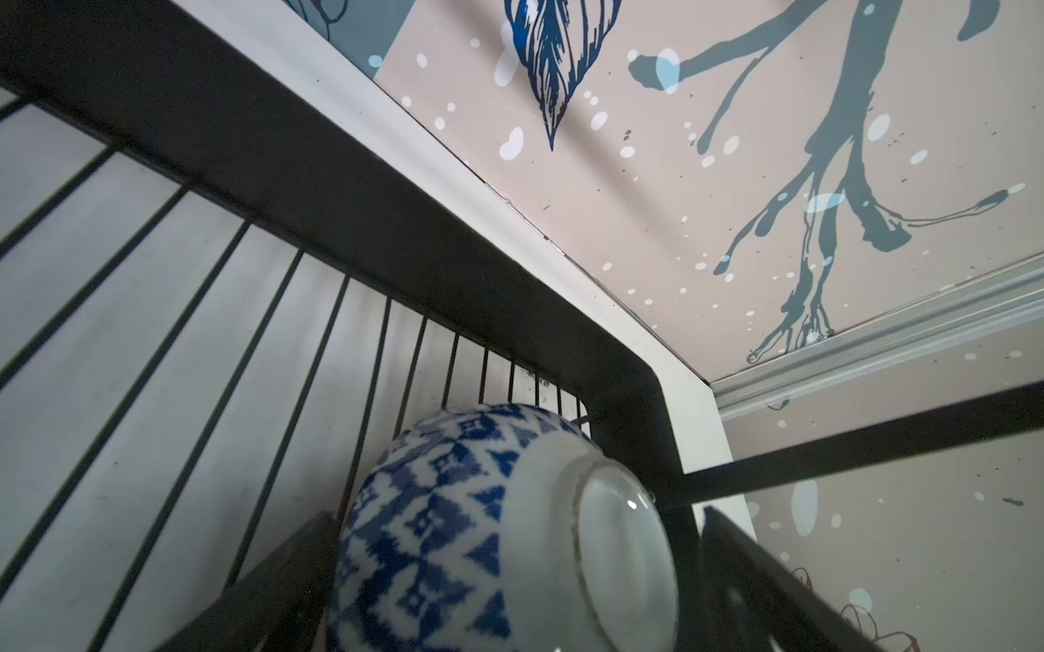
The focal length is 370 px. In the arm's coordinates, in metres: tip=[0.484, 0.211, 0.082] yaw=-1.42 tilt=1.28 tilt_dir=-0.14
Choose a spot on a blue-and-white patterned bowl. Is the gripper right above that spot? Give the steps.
Blue-and-white patterned bowl: pixel (452, 543)
Going straight down, the gripper lands at: (521, 531)
Offset right in the picture ≈ -0.017 m
Offset up in the picture ≈ -0.005 m
Picture right, in the arm's axes = (cos(yaw), sin(yaw)) = (cos(-1.42), sin(-1.42)) = (0.150, -0.989)
Picture up, in the arm's axes = (-sin(yaw), cos(yaw)) = (0.989, 0.150)
Move = offset right · picture right + offset up · picture up = -0.017 · (0.150, -0.989) + (-0.005) · (0.989, 0.150) = (-0.007, 0.016) m
Goal = tip + move = (0.484, 0.211) + (-0.007, 0.016) = (0.477, 0.227) m
Length of the move = √((-0.007)² + 0.016²) = 0.017 m
Lined up (within 0.02 m)? 0.017 < 0.02, so yes
